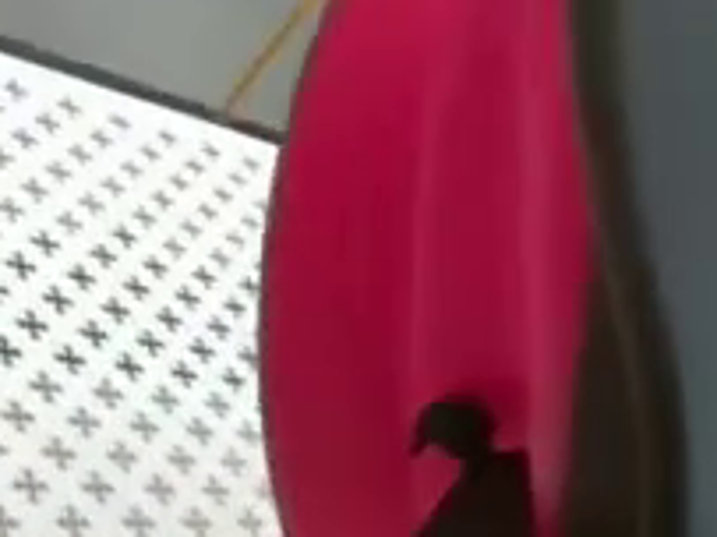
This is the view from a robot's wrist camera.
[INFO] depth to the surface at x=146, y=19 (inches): 90.7
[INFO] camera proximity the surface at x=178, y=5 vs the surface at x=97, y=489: surface at x=97, y=489
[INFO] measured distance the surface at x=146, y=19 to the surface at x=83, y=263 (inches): 82.6
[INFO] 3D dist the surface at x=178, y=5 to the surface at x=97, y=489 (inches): 88.9
